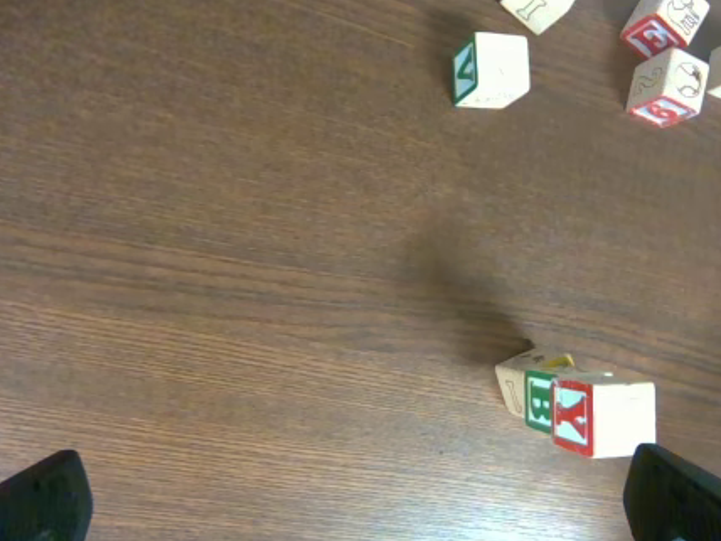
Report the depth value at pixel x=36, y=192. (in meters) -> 0.257 m
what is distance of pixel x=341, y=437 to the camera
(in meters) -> 0.286 m
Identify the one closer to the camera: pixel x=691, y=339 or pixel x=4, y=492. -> pixel x=4, y=492
